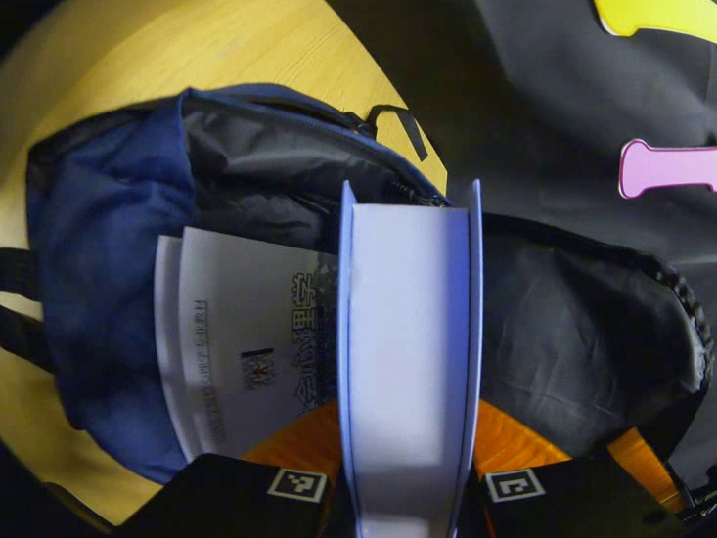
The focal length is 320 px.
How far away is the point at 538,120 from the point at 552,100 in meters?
0.052

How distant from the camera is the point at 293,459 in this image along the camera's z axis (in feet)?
0.277

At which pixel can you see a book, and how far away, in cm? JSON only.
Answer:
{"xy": [407, 349], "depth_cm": 8.7}

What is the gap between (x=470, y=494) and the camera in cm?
7.1

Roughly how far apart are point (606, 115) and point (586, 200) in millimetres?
237

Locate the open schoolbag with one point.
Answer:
[103, 242]

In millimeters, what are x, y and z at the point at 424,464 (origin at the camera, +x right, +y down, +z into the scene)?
(19, 74, 83)

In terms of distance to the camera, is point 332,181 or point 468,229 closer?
point 468,229

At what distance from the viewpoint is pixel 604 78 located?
240 millimetres

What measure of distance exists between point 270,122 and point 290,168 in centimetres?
3.6

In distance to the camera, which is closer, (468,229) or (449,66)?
(468,229)

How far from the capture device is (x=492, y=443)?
0.284 ft

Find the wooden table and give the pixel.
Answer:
(212, 17)

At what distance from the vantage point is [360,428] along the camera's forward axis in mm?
86

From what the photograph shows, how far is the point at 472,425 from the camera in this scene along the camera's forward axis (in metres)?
0.079

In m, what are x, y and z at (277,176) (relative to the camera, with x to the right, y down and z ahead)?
(-0.052, -0.064, 0.182)

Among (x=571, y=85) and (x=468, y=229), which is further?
(x=571, y=85)

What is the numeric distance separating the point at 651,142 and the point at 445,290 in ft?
1.729

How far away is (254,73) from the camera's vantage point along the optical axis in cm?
20.9

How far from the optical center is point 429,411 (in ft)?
0.277
